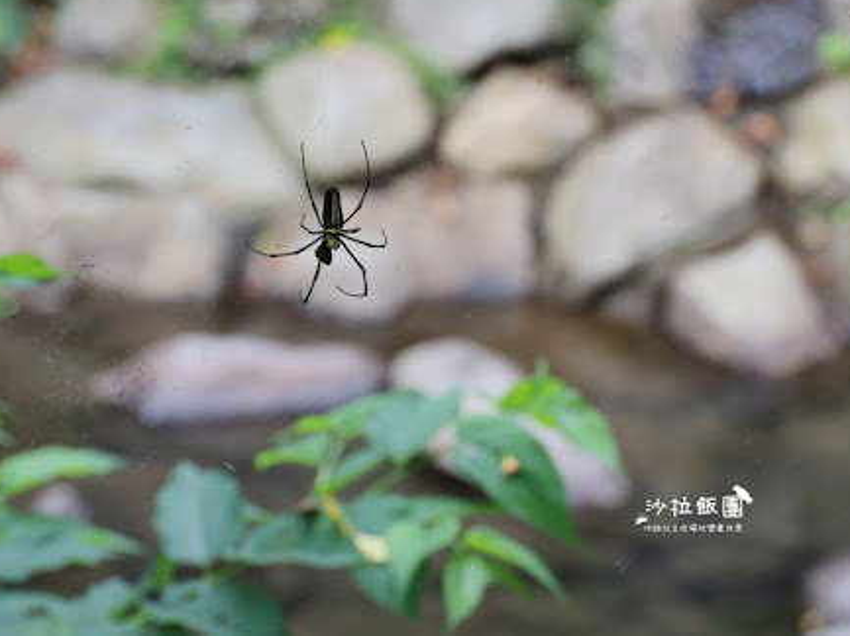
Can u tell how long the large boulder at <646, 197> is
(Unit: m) 0.52 m
